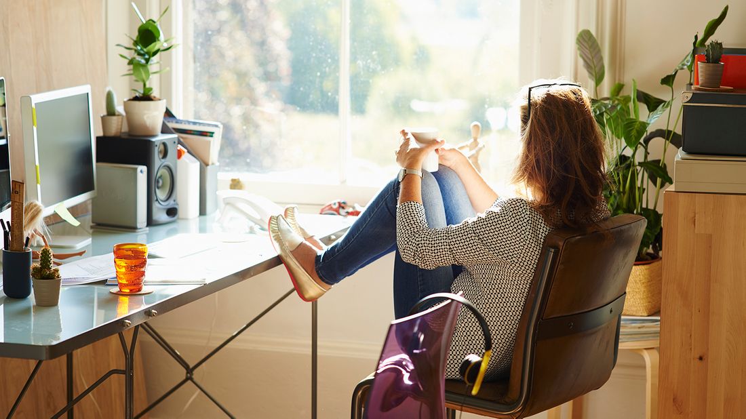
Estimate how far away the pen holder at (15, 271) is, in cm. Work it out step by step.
Endpoints: (17, 251), (17, 299)
Actual size ≈ 10.7 cm
Apparent size = 299 − 251 = 48 px
Focal length ≈ 1480 px
Distance = focal length × actual size ÷ apparent size = 1480 × 10.7 ÷ 48 = 329.9 cm
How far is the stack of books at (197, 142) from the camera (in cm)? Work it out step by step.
Endpoints: (167, 124), (222, 125)
Actual size ≈ 16.4 cm
Apparent size = √((222 − 167)² + (125 − 124)²) = 55 px
Distance = focal length × actual size ÷ apparent size = 1480 × 16.4 ÷ 55 = 441.3 cm
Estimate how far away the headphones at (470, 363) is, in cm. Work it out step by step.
Endpoints: (413, 306), (478, 392)
Actual size ≈ 21.8 cm
Apparent size = √((478 − 413)² + (392 − 306)²) = 108 px
Distance = focal length × actual size ÷ apparent size = 1480 × 21.8 ÷ 108 = 298.7 cm
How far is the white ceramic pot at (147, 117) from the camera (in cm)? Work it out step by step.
Endpoints: (123, 107), (165, 107)
Actual size ≈ 11.9 cm
Apparent size = 165 − 123 = 42 px
Distance = focal length × actual size ÷ apparent size = 1480 × 11.9 ÷ 42 = 419.3 cm
